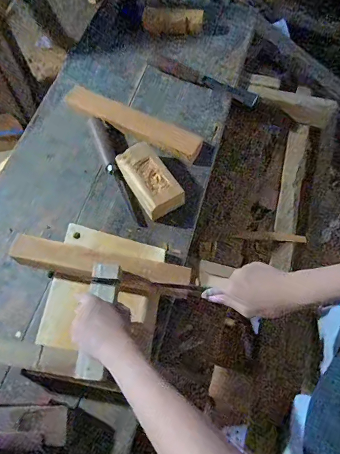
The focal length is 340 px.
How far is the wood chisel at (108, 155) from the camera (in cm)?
66.7
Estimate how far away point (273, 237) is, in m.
0.707
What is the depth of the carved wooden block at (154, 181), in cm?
64.6
